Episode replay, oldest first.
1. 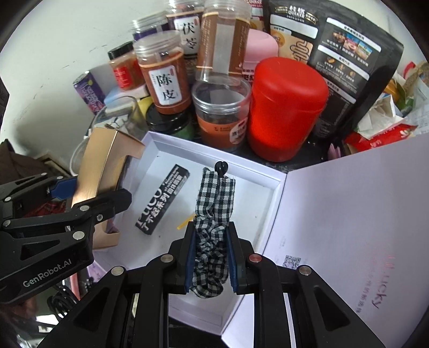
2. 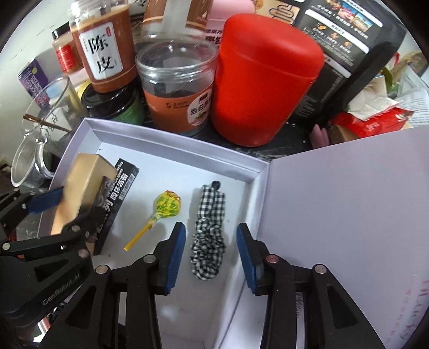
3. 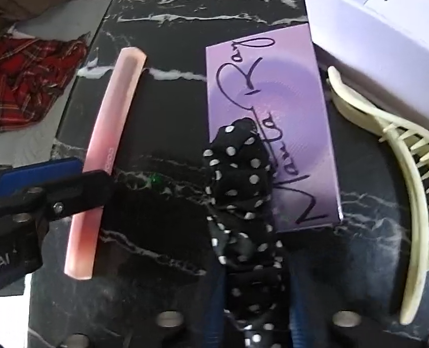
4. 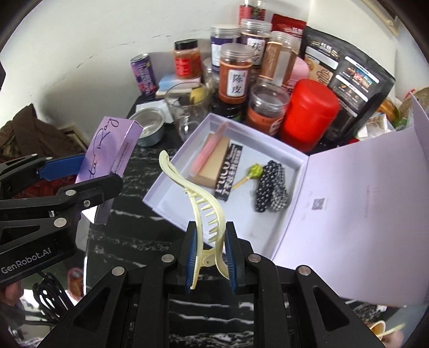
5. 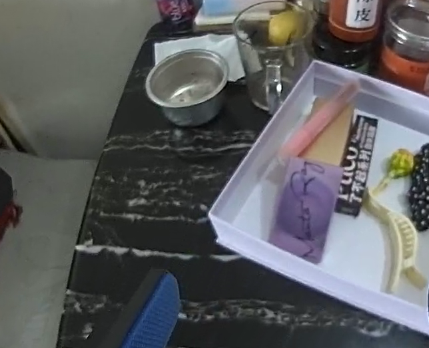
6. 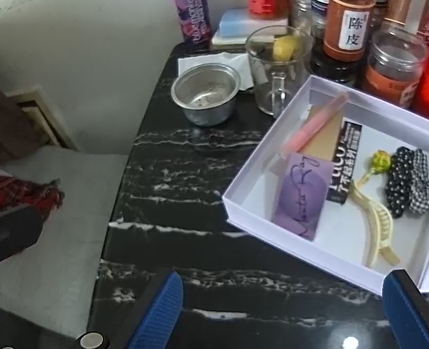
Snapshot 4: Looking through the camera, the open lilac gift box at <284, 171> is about 30 centimetres away.
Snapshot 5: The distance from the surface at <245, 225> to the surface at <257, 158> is 7 centimetres.
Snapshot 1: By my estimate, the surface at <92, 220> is 8 centimetres from the camera.
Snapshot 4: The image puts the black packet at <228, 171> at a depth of 31 centimetres.
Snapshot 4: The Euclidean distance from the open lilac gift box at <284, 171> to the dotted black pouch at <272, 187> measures 5 centimetres.
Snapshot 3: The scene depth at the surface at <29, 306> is 18 centimetres.
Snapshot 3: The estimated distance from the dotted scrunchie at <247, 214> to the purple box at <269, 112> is 5 centimetres.
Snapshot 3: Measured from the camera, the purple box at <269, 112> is 13 centimetres away.
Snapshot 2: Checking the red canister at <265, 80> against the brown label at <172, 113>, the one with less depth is the red canister.
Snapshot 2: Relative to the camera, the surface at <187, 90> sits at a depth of 14 centimetres.
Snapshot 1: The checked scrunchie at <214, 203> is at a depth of 11 centimetres.
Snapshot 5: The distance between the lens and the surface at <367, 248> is 37 centimetres.
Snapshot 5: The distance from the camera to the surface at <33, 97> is 86 centimetres.
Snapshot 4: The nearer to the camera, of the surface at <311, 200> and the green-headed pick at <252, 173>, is the surface at <311, 200>.
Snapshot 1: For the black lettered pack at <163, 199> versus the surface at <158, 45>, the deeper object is the black lettered pack at <163, 199>.
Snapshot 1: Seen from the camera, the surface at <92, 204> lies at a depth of 9 centimetres.
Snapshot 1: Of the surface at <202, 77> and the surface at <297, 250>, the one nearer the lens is the surface at <297, 250>.
